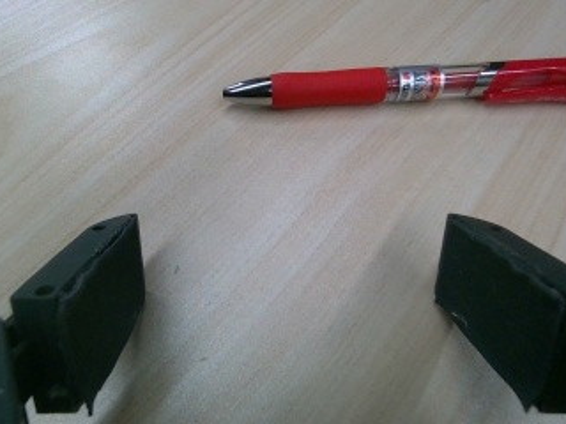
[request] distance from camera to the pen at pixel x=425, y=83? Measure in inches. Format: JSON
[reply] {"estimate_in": 5.2}
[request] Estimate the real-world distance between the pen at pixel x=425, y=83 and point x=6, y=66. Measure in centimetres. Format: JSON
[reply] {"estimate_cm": 15.1}
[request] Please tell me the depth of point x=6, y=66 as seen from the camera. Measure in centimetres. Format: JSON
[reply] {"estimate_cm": 13.3}
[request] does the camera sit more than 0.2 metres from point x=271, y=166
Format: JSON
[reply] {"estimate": false}
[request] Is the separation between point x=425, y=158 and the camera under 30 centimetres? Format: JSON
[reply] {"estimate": true}
